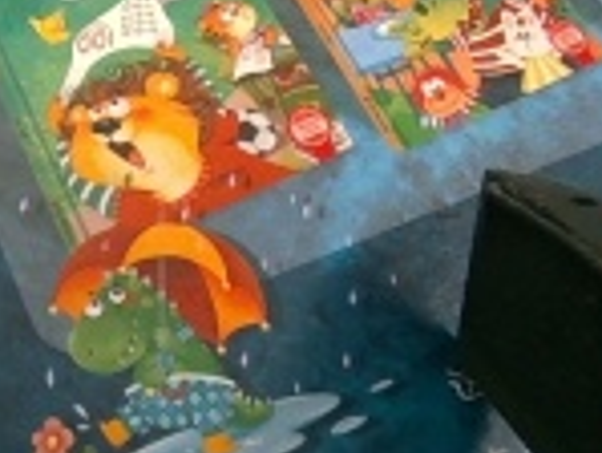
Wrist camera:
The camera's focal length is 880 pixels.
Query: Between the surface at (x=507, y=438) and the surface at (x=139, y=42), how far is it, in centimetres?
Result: Roughly 6.7 centimetres in a straight line.
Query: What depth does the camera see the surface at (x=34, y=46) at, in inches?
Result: I'd estimate 4.5 inches.
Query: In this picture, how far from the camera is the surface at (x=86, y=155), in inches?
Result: It's about 4.3 inches away.
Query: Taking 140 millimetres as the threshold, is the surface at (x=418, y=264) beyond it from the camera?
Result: no
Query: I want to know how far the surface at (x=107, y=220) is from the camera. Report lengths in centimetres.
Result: About 10.1 centimetres from the camera.
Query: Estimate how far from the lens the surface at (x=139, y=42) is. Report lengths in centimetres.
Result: Somewhere near 11.9 centimetres.
